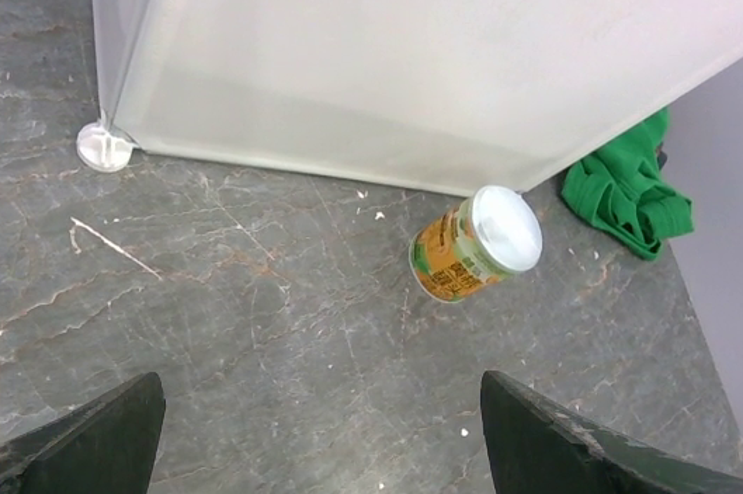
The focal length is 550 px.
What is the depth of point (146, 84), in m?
0.32
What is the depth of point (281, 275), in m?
0.42
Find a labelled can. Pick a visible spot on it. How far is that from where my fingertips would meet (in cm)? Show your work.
Where the fingertips would meet: pixel (318, 384), depth ≈ 14.9 cm
Labelled can: pixel (485, 240), depth ≈ 42.4 cm
Forward = object depth − fingertip depth = 42.4 − 14.9 = 27.5 cm
Right of the fingertips ≈ 12.5 cm
Down from the fingertips ≈ -7.6 cm
Total distance = √(forward² + right² + down²) = √(27.5² + 12.5² + (-7.6)²) = 31.1 cm
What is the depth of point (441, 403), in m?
0.46
